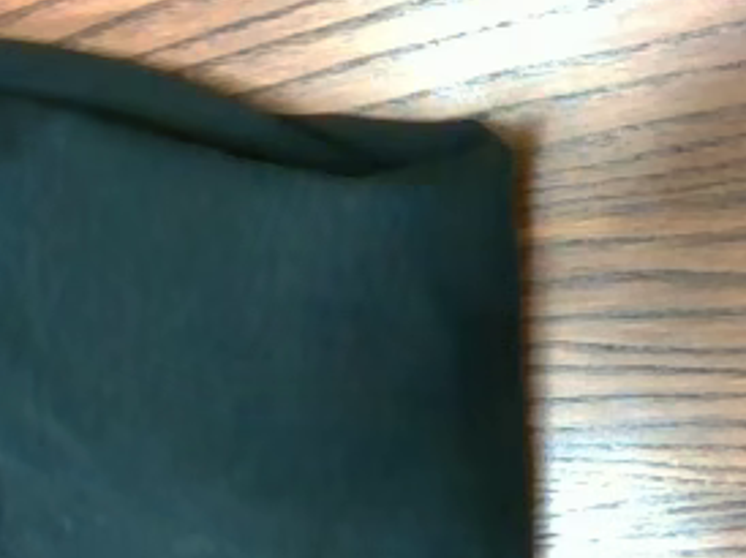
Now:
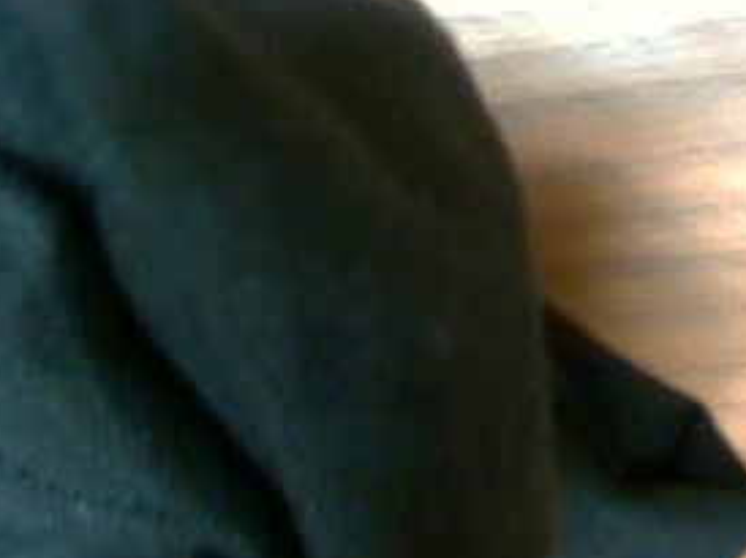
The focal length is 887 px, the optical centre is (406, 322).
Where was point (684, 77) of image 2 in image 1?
out of view
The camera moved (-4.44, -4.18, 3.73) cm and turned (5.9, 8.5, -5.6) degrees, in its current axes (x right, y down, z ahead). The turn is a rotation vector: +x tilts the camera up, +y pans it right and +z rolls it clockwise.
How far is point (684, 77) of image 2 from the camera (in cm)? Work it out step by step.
In image 1: out of view, so can't triangulate
Estimated depth ≈ 14.9 cm
